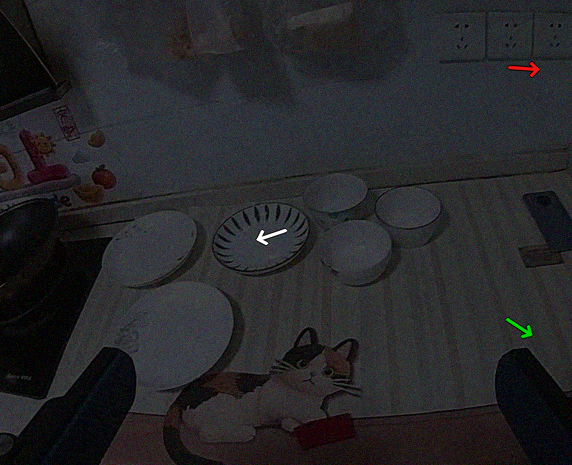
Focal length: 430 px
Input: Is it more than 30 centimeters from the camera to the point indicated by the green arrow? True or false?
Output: True.
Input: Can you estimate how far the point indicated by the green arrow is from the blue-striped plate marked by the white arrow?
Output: About 50.1 centimeters.
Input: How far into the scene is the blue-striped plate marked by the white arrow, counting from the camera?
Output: About 81.1 centimeters.
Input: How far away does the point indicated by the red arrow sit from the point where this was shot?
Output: About 64.6 centimeters.
